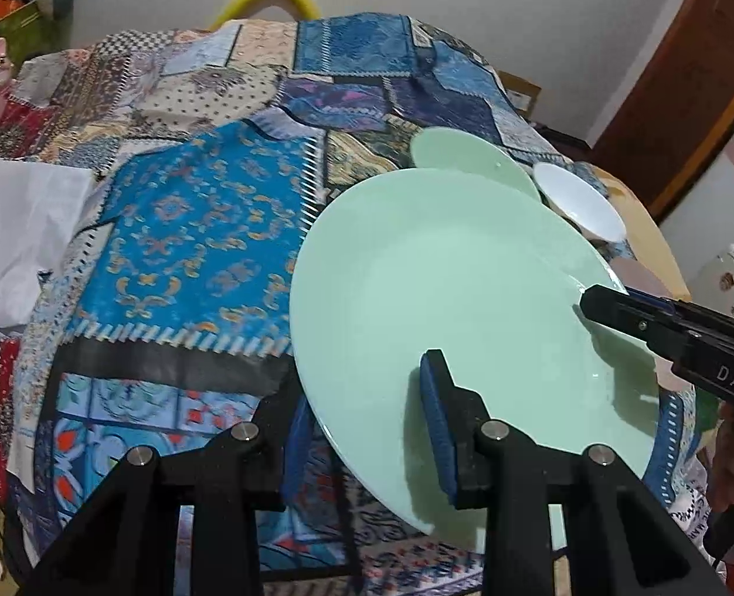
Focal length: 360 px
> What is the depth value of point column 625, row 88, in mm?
around 1595 millimetres
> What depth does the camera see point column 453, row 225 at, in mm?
around 161 millimetres
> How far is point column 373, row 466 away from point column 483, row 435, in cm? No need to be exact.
around 4 centimetres
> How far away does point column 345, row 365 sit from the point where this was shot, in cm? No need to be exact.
around 11 centimetres
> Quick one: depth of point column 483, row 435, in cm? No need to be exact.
around 8 centimetres
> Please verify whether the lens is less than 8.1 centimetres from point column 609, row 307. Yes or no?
no
